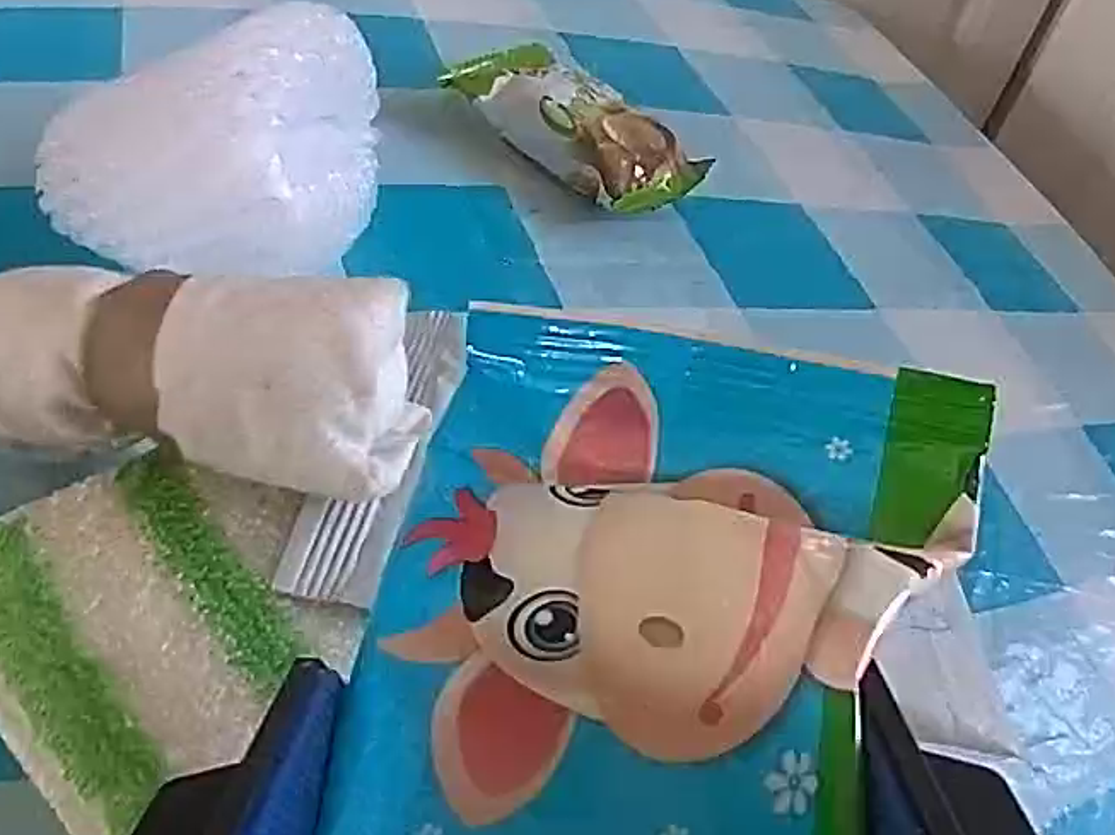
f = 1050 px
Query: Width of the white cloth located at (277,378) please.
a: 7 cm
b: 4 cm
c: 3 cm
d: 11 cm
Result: b
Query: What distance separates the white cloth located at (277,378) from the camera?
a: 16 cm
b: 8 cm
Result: a
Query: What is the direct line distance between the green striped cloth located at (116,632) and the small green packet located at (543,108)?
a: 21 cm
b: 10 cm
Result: a
